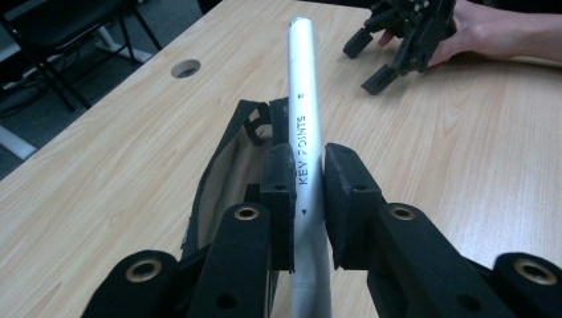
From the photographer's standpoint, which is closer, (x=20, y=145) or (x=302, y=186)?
(x=302, y=186)

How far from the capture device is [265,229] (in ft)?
0.22

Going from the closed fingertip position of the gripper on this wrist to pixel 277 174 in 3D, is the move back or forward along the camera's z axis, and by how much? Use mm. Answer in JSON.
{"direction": "back", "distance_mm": 28}

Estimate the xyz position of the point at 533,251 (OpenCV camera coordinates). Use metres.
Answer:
(0.209, 0.076, 0.236)

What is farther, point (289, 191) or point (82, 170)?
point (82, 170)

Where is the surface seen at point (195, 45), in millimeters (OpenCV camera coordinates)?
(-151, -201, 507)

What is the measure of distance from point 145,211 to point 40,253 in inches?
4.43

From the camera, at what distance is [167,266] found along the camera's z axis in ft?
0.20

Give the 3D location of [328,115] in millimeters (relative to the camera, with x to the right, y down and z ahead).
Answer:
(59, -54, 360)

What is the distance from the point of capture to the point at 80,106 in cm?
146.9

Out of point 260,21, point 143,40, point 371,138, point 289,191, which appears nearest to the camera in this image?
point 289,191

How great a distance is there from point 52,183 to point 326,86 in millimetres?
373

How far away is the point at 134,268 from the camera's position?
0.194 feet

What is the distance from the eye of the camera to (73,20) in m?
1.11

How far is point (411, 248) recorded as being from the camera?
0.198ft

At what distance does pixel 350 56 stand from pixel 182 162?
27.6 cm

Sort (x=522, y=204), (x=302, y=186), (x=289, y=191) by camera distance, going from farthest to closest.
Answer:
(x=522, y=204) → (x=302, y=186) → (x=289, y=191)

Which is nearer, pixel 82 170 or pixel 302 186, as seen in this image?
pixel 302 186

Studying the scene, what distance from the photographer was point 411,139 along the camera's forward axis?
320mm

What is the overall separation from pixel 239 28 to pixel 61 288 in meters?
0.46

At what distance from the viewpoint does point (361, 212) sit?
0.250ft

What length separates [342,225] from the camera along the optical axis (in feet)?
0.26

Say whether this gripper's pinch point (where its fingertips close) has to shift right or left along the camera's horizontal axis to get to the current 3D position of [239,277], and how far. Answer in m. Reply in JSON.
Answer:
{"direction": "left", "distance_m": 0.017}

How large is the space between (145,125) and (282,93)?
19.6cm

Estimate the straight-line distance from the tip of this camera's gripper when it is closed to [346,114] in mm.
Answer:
261

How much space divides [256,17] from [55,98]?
5.115 ft

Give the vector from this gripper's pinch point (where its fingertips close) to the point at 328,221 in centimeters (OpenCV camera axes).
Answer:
(0.6, 1.3, -2.0)
